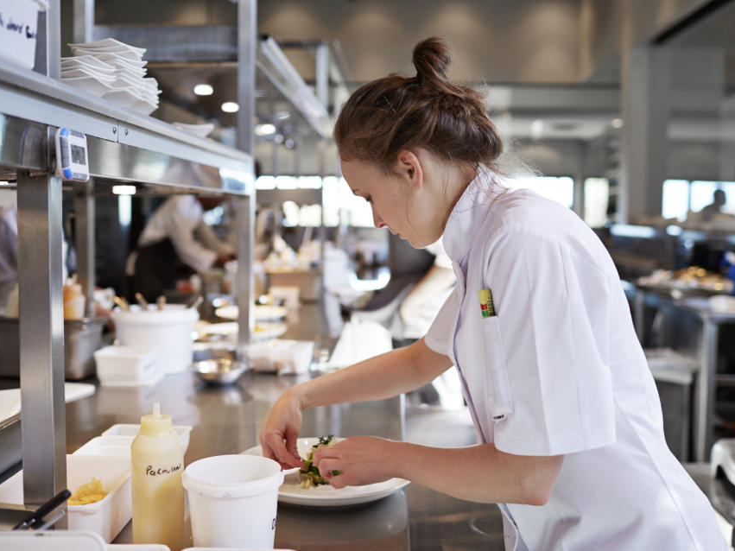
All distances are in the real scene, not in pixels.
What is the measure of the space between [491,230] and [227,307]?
2437mm

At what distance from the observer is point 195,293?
13.2 feet

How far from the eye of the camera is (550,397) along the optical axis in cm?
87

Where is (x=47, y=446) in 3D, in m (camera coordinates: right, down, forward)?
(-0.42, 0.22, 0.90)

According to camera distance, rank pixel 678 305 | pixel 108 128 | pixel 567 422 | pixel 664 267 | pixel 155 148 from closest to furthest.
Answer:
pixel 567 422 → pixel 108 128 → pixel 155 148 → pixel 678 305 → pixel 664 267

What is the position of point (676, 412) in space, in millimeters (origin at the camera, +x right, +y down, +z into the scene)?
(1863, 825, 4144)

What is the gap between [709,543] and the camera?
1.06 m

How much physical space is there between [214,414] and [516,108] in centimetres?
1001

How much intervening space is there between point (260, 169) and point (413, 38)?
5561 mm

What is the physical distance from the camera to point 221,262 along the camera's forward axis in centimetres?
589

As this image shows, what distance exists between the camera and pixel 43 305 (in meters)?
0.88

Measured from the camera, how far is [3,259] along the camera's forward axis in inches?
154

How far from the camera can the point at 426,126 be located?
41.1 inches

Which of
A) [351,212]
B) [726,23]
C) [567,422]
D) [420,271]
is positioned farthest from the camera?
[351,212]

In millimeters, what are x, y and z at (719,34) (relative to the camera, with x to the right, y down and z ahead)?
(3013, -2056, 5879)

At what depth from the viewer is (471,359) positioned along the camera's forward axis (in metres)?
1.06

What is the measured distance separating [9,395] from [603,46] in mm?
7937

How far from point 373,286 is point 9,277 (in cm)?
269

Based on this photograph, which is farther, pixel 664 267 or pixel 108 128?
pixel 664 267

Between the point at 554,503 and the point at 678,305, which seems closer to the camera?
the point at 554,503

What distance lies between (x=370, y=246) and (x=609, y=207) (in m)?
3.62

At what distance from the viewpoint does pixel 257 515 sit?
2.92 ft
